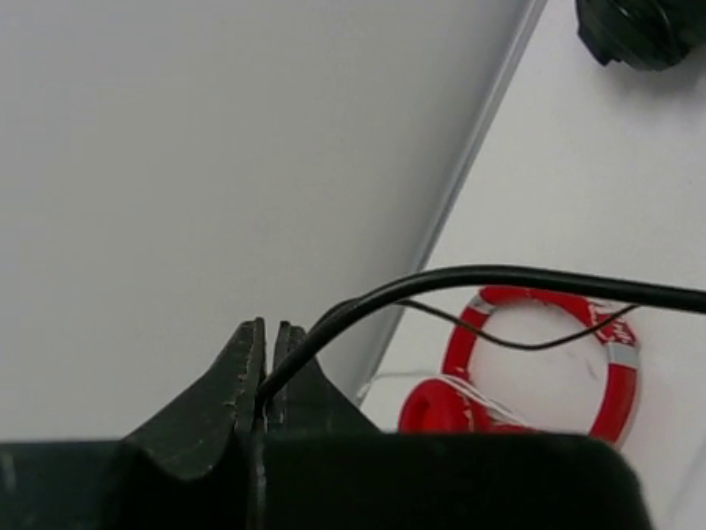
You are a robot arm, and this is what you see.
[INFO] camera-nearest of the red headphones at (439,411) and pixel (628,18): pixel (628,18)
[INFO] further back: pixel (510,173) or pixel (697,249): pixel (510,173)
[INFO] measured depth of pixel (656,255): 44 cm
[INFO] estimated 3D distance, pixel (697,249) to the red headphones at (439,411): 22 cm
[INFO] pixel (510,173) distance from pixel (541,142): 4 cm
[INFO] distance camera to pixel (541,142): 55 cm
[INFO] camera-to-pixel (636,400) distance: 42 cm
